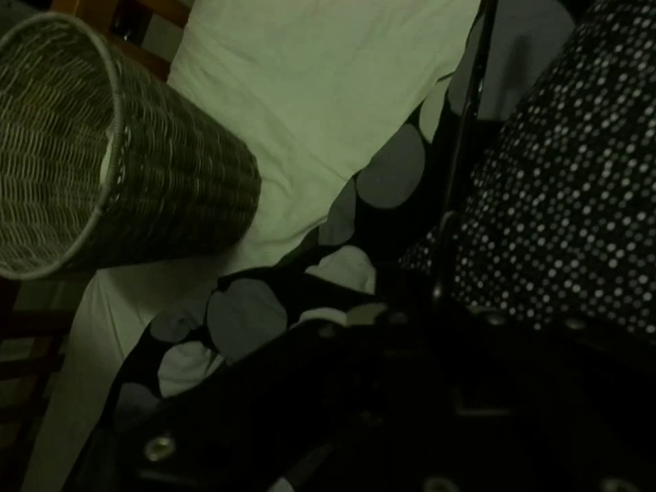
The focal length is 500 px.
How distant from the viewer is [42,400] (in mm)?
936

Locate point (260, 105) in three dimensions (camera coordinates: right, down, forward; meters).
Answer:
(-0.097, -0.198, 0.705)

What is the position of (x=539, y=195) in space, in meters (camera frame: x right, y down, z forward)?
(0.142, -0.034, 0.342)

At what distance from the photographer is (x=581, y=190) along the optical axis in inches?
12.82

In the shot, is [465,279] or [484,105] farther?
[484,105]

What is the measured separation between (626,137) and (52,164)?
626 millimetres

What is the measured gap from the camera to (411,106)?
0.599 m

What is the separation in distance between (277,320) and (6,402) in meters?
0.660

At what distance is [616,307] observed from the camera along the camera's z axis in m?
0.307

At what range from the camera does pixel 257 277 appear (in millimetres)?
582

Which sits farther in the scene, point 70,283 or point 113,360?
point 70,283

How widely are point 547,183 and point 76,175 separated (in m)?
0.584

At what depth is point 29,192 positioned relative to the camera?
23.80 inches

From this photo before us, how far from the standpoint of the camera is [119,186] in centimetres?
44.7

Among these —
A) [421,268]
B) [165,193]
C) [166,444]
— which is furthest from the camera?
[165,193]

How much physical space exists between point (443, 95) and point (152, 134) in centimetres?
29.2

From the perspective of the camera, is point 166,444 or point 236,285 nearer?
point 166,444

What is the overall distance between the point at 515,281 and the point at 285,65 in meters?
0.481

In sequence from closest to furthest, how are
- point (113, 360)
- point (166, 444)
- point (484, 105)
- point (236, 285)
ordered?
1. point (166, 444)
2. point (484, 105)
3. point (236, 285)
4. point (113, 360)

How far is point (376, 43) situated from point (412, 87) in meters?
0.083

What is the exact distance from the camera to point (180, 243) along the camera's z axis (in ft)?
1.933

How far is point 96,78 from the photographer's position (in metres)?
0.598

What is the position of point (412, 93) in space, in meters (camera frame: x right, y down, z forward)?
(0.100, -0.182, 0.600)
